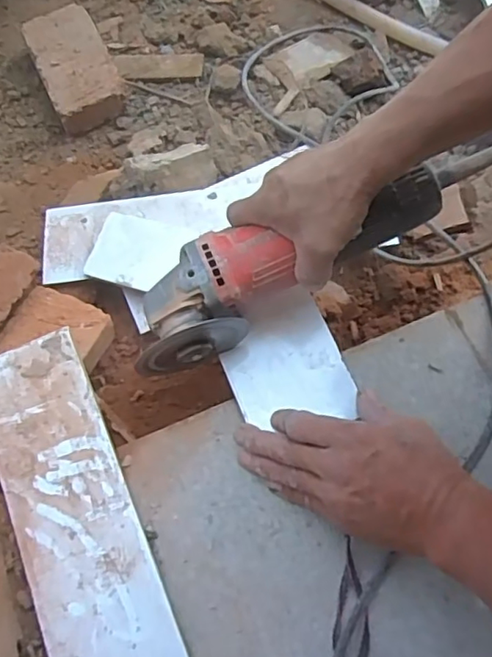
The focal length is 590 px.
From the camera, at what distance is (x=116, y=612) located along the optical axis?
44.2cm

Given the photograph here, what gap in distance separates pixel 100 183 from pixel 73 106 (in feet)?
0.334

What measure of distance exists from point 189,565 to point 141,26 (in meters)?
0.697

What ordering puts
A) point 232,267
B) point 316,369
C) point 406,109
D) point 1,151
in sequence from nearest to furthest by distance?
point 406,109
point 232,267
point 316,369
point 1,151

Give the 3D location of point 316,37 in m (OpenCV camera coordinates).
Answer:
(0.097, -0.402, 0.785)

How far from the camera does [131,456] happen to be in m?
0.485

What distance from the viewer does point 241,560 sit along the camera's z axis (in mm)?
466

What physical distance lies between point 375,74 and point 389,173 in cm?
39.6

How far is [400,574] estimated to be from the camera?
0.470 meters

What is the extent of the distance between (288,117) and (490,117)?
38.3 cm

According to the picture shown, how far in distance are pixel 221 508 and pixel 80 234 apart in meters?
0.325

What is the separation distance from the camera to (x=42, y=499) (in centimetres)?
46.4

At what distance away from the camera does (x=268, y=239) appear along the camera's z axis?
1.477 ft

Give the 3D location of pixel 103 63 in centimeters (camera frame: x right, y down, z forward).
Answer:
(-18.1, -33.7, 70.0)

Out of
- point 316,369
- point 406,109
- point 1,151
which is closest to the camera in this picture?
point 406,109

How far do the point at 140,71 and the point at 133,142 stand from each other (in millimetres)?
126

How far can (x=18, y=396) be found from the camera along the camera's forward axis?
49.0cm

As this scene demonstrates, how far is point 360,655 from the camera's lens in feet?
1.437

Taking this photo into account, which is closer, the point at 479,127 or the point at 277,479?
the point at 479,127

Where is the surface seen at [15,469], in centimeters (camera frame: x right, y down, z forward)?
(-18.6, 11.2, 47.1)

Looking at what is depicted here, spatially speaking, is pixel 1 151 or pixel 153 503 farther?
pixel 1 151

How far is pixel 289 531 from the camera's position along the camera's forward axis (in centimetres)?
47.3

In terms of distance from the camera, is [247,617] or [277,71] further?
[277,71]
